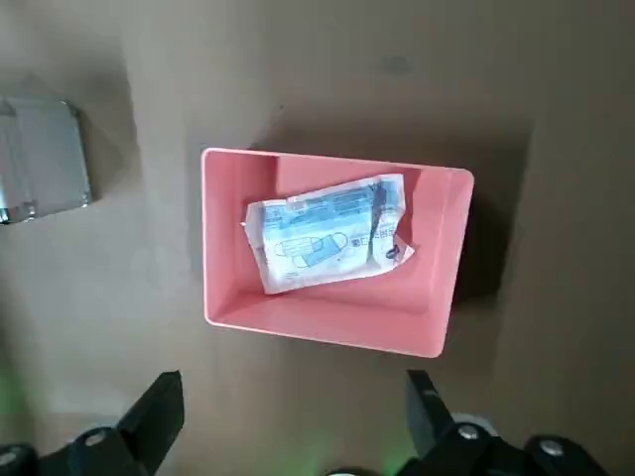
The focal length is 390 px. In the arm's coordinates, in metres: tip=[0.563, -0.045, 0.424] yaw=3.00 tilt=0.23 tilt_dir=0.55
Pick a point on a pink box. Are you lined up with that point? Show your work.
Pink box: pixel (337, 334)
Spot straight below the gripper: (363, 207)
Error right in the picture ≈ -0.027 m
Error up in the picture ≈ -0.165 m
Picture right, in the arm's axes = (cos(yaw), sin(yaw)) = (cos(3.00), sin(3.00)) = (-0.990, 0.141)
Picture up, in the arm's axes = (-sin(yaw), cos(yaw)) = (-0.141, -0.990)
Move = error right × picture right + error up × picture up = -0.027 × (-0.990, 0.141) + (-0.165) × (-0.141, -0.990) = (0.050, 0.160) m
New position = tip + move = (0.563, -0.045) + (0.050, 0.160) = (0.613, 0.115) m
Length of the move = √(0.050² + 0.160²) = 0.168 m
Lined up (within 0.02 m)? 0.168 ≥ 0.02, so no
